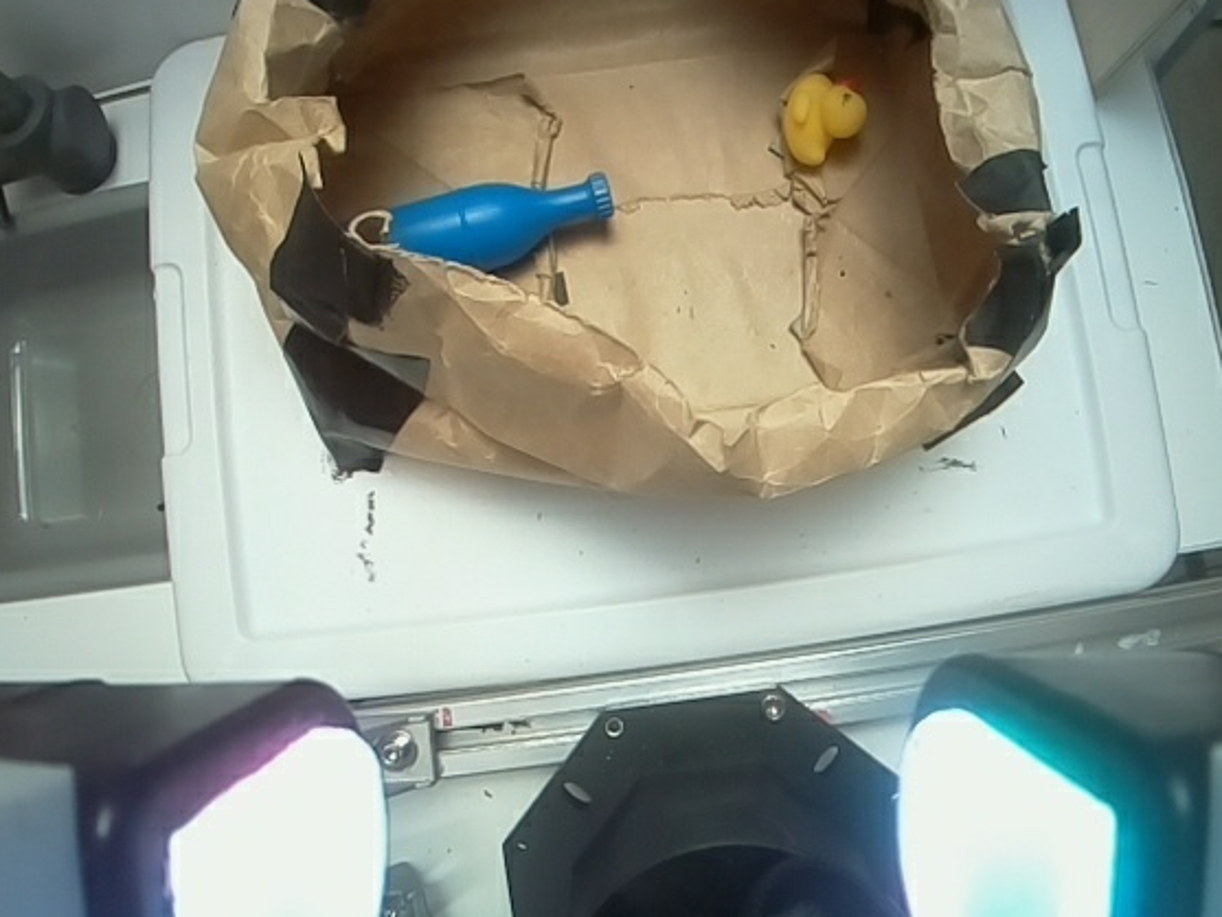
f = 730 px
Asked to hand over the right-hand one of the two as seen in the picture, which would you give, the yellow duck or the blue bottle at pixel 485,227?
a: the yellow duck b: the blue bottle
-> a: the yellow duck
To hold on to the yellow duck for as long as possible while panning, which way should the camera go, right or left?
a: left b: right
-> b: right
